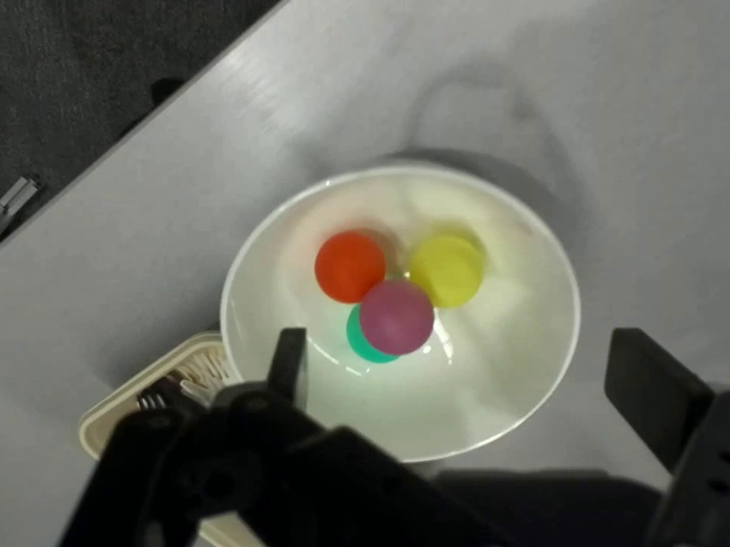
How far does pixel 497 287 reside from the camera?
1.064 ft

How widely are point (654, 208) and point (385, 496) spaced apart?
303 millimetres

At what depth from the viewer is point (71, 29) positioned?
1.027 metres

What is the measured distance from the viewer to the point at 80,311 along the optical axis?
14.88 inches

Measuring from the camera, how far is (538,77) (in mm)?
293

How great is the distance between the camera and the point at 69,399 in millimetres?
420

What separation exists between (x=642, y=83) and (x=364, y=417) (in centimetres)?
23.7

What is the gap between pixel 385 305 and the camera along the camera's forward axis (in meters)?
0.296

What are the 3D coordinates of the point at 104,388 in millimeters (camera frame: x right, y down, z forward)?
(-196, 87, 413)

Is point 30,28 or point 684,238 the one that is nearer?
point 684,238

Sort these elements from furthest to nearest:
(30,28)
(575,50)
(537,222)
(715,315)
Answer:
1. (30,28)
2. (715,315)
3. (575,50)
4. (537,222)

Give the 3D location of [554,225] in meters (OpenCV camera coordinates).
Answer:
(0.112, -0.029, 0.335)

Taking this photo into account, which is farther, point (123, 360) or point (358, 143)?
point (123, 360)

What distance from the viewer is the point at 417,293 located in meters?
0.298

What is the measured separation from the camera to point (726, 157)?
0.312 meters

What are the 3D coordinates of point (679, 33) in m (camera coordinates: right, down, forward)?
(0.155, -0.118, 0.281)

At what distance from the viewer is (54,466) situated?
45.9 cm

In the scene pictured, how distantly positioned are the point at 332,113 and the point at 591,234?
0.169 m

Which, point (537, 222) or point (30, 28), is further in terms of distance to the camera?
point (30, 28)

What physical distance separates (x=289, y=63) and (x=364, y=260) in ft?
0.367

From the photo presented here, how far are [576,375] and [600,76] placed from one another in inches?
7.98

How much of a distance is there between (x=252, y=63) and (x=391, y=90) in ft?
0.246

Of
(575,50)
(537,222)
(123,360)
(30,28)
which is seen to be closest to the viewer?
(537,222)
